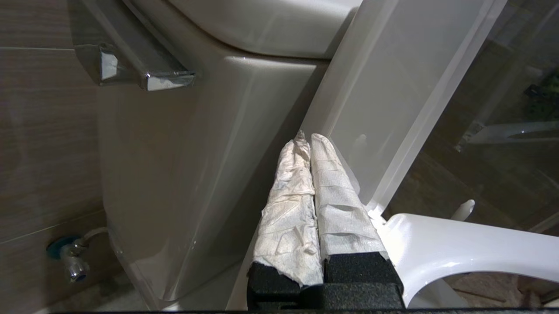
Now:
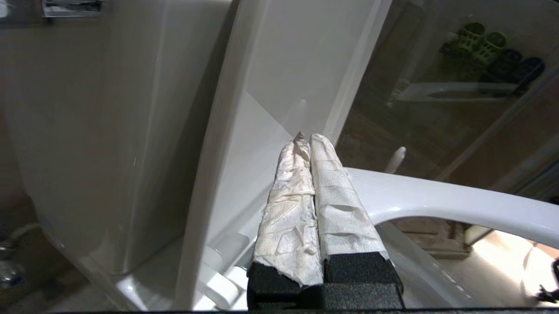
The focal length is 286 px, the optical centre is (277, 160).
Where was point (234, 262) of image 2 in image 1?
hidden
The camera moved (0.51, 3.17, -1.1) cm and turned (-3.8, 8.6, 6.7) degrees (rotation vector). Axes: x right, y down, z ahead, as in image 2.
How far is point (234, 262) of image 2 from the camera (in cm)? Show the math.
In image 1: hidden, so can't triangulate
Depth ~ 33.8 cm
